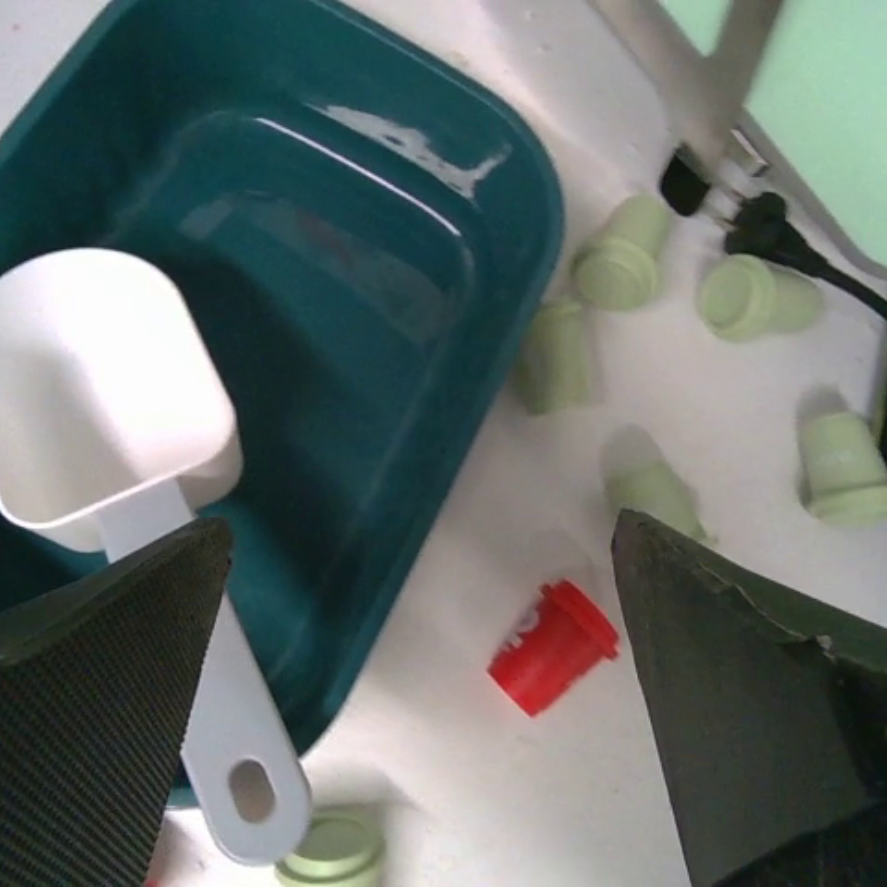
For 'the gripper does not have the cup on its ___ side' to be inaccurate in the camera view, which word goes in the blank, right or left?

right

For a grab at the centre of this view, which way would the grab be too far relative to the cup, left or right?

left

